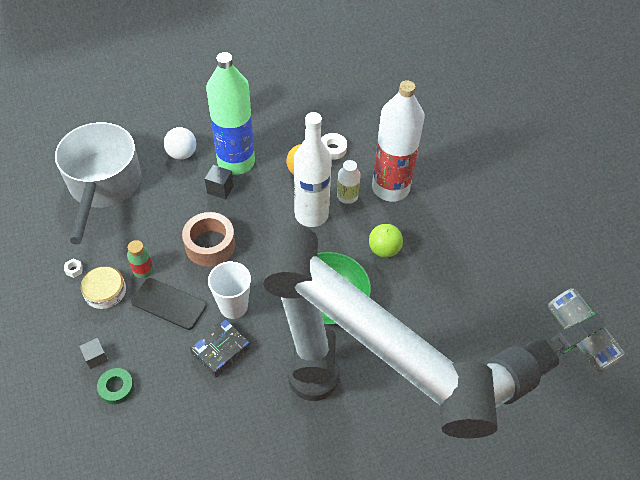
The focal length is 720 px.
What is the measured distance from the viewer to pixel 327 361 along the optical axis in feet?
4.116

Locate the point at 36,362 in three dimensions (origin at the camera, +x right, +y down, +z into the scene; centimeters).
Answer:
(-54.7, 23.6, 138.3)

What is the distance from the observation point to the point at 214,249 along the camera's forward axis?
1.481 m

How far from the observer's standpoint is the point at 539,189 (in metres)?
1.649

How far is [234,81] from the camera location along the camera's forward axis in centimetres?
145.0

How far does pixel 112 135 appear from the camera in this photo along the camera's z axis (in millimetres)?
1636

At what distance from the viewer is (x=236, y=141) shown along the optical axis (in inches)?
61.58

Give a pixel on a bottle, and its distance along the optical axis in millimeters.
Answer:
[312, 176], 1432 millimeters

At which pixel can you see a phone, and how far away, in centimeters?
[169, 303], 145.2 centimeters

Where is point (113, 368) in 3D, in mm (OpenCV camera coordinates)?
(-391, 244, 1359)

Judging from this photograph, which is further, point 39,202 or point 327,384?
point 39,202

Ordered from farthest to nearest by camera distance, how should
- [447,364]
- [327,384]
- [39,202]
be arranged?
[39,202] → [327,384] → [447,364]

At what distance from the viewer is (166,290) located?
1.469 m

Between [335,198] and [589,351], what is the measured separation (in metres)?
0.679

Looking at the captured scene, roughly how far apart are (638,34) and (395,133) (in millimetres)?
955

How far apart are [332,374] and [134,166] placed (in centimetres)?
66.7

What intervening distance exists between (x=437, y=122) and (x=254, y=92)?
1.520 ft

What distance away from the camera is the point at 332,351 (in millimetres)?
1277

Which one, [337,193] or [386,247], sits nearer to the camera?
[386,247]
